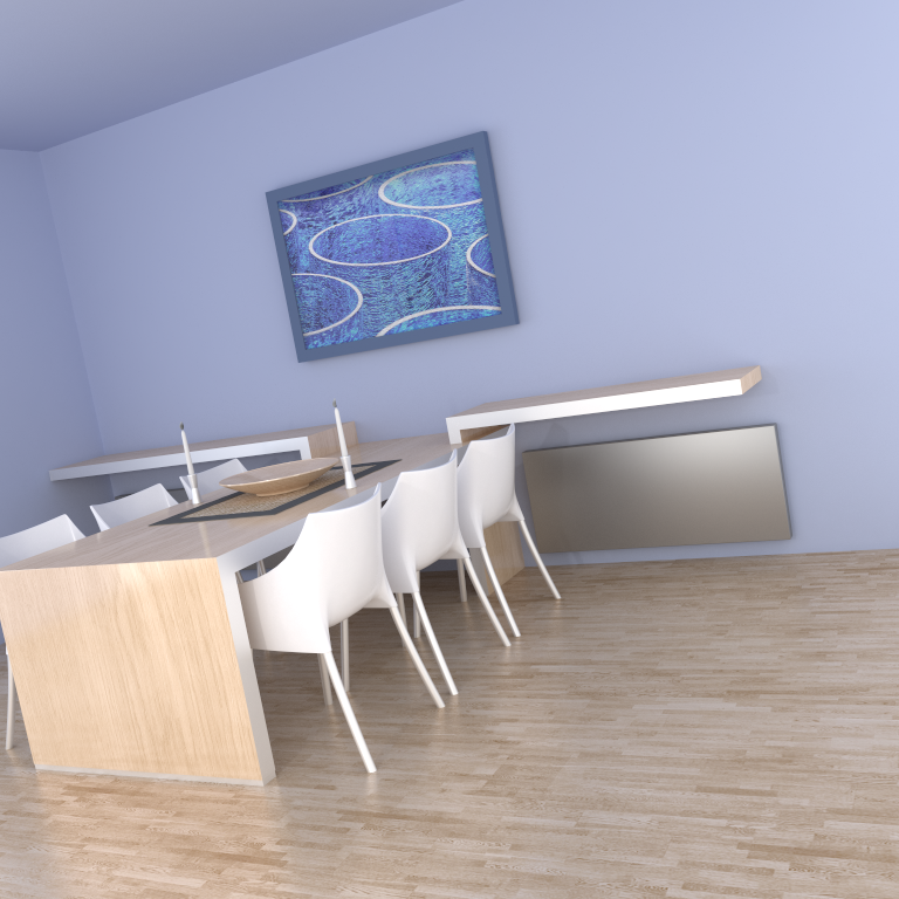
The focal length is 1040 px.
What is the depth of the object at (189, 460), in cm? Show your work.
Edges: (183, 422), (196, 504)
Real size ≈ 34.3 cm
Size in pixels = sqrt((196 - 183)^2 + (504 - 422)^2) = 83 px
Distance = focal length * real size / size in pixels = 1040 * 34.3 / 83 = 429.8 cm
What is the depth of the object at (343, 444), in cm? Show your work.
Edges: (335, 401), (348, 489)
Real size ≈ 33.5 cm
Size in pixels = sqrt((348 - 335)^2 + (489 - 401)^2) = 89 px
Distance = focal length * real size / size in pixels = 1040 * 33.5 / 89 = 391.5 cm
